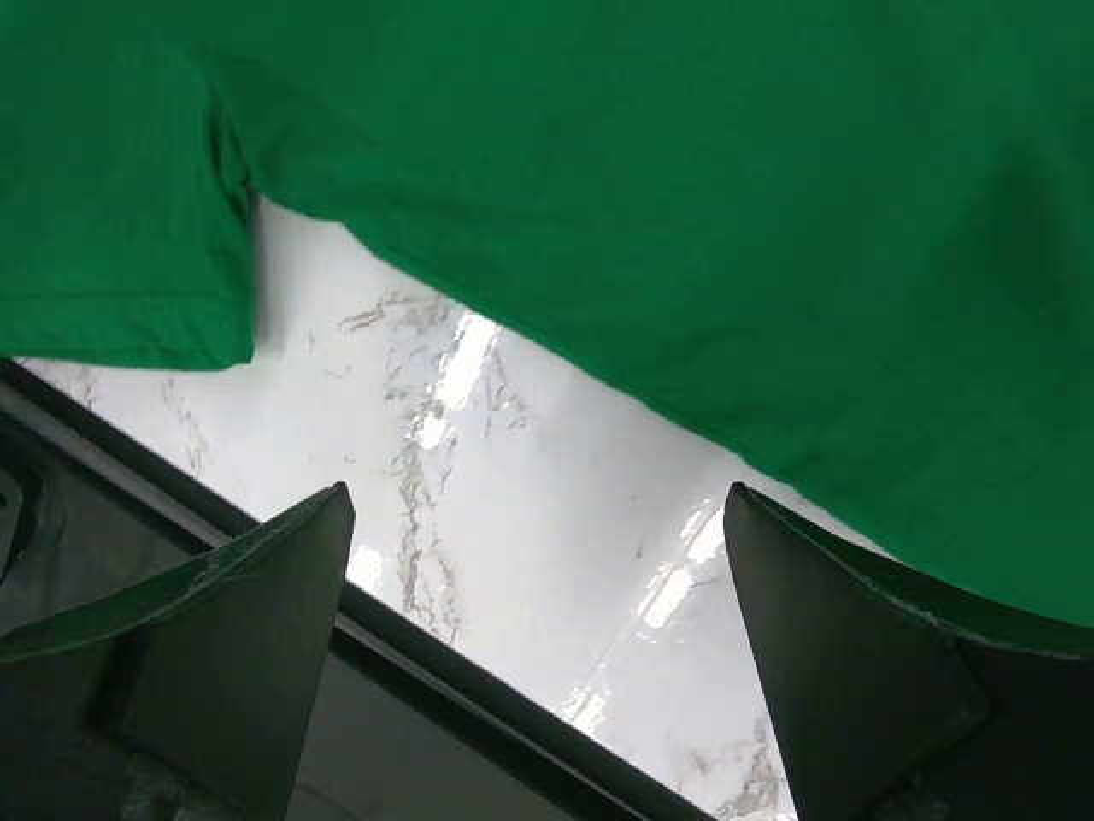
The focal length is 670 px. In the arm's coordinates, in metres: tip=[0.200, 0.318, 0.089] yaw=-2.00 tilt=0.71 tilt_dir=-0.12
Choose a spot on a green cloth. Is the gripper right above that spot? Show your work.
Green cloth: pixel (795, 221)
Spot straight below the gripper: (597, 431)
Offset right in the image ≈ 0.059 m
Offset up in the image ≈ 0.066 m
Image right, in the arm's axes = (cos(yaw), sin(yaw)) = (cos(-2.00), sin(-2.00)) = (-0.416, -0.909)
Image up, in the arm's axes = (-sin(yaw), cos(yaw)) = (0.909, -0.416)
Move = offset right * image right + offset up * image up = 0.059 * (-0.416, -0.909) + 0.066 * (0.909, -0.416) = (0.035, -0.081) m
New position = tip + move = (0.200, 0.318) + (0.035, -0.081) = (0.235, 0.237) m
Length of the move = sqrt(0.035^2 + (-0.081)^2) = 0.088 m
Lined up (within 0.02 m)? 0.088 >= 0.02, so no
